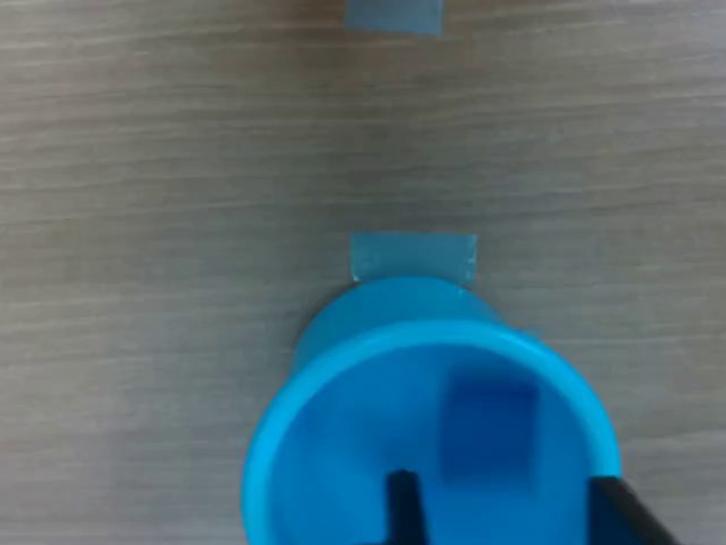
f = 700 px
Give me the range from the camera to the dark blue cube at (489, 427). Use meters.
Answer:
0.253 m.
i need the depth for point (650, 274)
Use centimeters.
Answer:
25.0 cm.
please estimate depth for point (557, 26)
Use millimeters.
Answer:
226 mm.
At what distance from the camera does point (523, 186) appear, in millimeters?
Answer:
239 mm.
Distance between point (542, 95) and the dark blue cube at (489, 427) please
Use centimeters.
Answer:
11.7 cm.
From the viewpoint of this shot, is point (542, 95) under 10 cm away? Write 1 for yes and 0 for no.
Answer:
0
